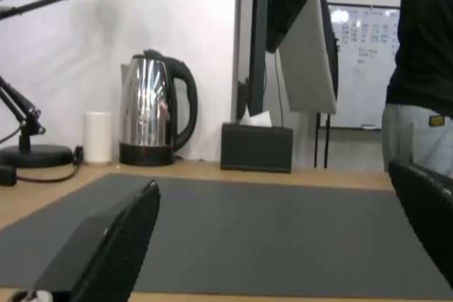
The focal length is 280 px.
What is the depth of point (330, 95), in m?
1.800
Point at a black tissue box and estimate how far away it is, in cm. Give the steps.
Position in the image: (250, 148)
Endpoints: (221, 146), (292, 150)
Span in the image = √((292 - 221)² + (150 - 146)²) = 71 px
Real span ≈ 19.6 cm
Distance from the camera = focal length × real span / span in the image = 280 × 19.6 / 71 = 77.3 cm
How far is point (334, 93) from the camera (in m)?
1.801
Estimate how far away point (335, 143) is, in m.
3.131
